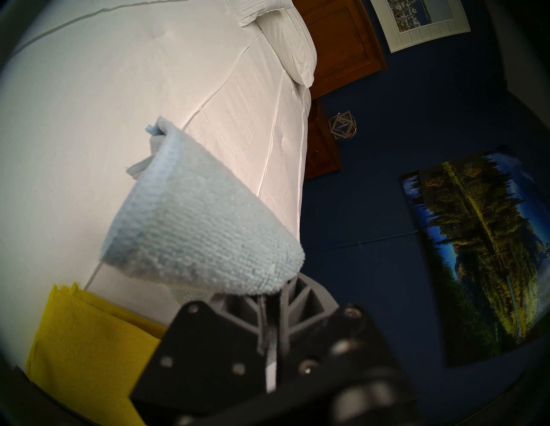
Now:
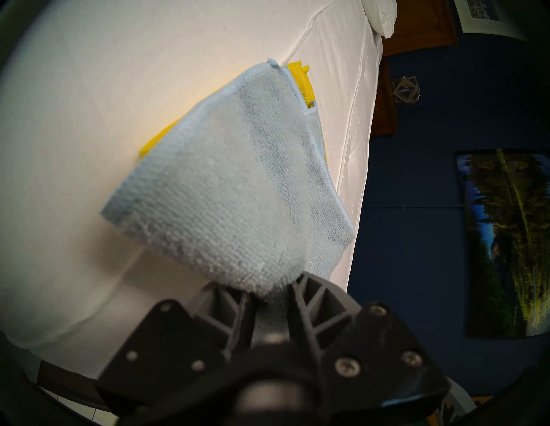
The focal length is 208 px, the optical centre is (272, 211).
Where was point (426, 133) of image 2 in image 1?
[369, 163]
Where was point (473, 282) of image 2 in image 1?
[444, 310]
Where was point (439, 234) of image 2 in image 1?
[399, 265]
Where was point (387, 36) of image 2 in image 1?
[308, 85]
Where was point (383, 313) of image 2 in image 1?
on the gripper
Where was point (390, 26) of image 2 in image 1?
[310, 74]
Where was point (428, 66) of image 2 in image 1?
[360, 97]
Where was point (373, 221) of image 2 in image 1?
[333, 263]
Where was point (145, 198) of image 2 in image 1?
moved
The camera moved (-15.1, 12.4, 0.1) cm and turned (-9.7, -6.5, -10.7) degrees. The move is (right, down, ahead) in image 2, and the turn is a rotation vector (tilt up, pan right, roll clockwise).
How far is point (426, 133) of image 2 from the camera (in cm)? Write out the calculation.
Same point in image 1: (369, 163)
Lens distortion: too large to triangulate
Estimated depth ≈ 145.7 cm
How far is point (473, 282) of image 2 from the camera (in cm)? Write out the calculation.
Same point in image 1: (444, 310)
Lens distortion: too large to triangulate
Estimated depth ≈ 79.4 cm
